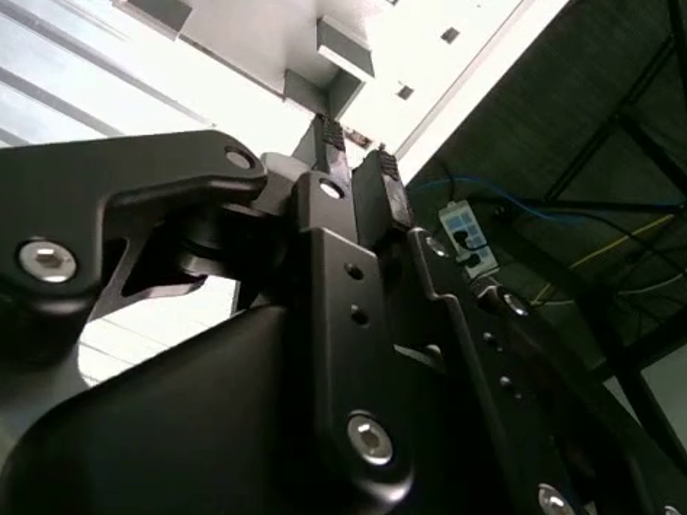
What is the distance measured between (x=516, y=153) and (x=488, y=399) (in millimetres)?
1305

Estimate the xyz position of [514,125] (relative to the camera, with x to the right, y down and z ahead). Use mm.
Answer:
(367, -284, 1274)

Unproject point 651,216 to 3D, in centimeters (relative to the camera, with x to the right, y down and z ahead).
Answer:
(73.2, -9.6, 142.3)

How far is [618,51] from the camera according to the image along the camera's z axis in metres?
1.19

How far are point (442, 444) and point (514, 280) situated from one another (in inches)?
59.80

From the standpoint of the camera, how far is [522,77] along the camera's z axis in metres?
1.21

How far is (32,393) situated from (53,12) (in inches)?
12.07

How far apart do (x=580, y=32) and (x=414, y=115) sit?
0.97m

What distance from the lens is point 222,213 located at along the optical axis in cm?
11.1

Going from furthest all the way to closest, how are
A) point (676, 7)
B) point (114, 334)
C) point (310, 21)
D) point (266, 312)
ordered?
point (676, 7)
point (114, 334)
point (310, 21)
point (266, 312)

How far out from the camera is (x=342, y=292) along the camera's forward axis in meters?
0.09

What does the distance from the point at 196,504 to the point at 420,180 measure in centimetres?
131.9

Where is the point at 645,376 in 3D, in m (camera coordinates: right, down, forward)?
(0.673, 0.267, 1.323)

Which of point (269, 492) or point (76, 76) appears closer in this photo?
point (269, 492)

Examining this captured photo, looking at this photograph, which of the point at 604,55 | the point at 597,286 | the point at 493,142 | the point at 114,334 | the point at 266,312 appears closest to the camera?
the point at 266,312

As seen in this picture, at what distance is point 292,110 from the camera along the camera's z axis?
0.35 metres

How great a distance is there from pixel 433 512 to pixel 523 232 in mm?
1432

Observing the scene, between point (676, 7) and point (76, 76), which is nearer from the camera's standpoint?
point (76, 76)

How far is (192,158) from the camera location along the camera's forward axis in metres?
0.11

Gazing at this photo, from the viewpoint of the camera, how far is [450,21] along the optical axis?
32.2 cm

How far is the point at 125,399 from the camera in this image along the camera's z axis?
0.210 feet

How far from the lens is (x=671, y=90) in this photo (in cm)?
122.7

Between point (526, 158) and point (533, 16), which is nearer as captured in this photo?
point (533, 16)
